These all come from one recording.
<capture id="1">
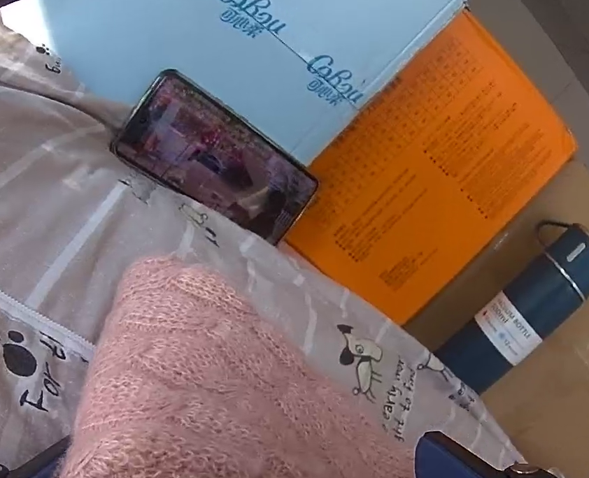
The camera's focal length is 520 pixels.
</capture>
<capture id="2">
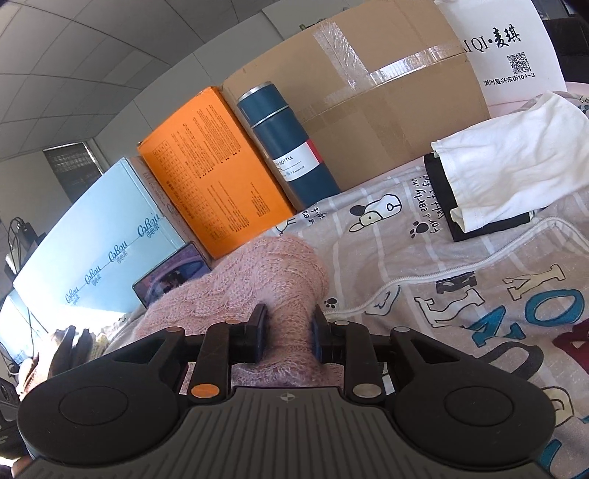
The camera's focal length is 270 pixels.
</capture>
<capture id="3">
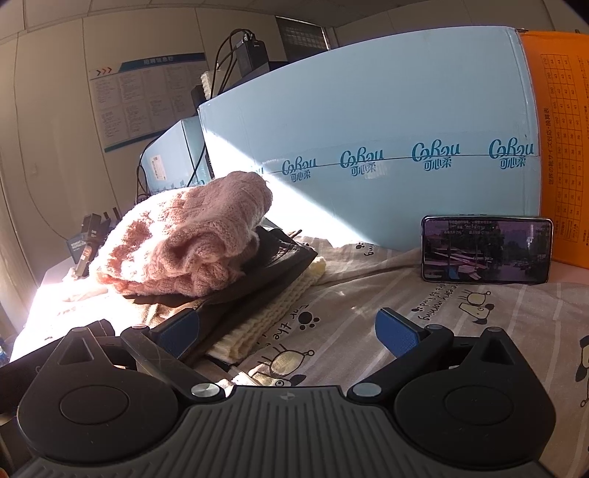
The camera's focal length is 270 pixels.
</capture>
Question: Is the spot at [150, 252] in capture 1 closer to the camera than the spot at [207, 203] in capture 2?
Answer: Yes.

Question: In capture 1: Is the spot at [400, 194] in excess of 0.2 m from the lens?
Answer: Yes.

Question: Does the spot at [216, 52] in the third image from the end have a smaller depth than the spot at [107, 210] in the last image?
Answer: Yes.

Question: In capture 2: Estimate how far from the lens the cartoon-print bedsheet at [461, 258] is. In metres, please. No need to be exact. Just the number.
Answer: 0.18

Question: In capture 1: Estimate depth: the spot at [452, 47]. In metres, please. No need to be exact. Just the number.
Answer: 0.45

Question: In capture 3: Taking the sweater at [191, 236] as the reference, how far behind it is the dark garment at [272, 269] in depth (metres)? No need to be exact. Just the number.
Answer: 0.04

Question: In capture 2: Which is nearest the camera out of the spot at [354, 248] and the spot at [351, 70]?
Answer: spot at [354, 248]

